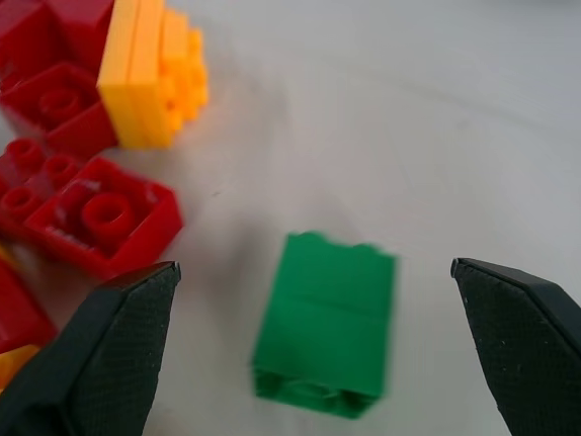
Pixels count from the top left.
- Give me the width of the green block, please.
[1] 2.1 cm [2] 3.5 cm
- 2
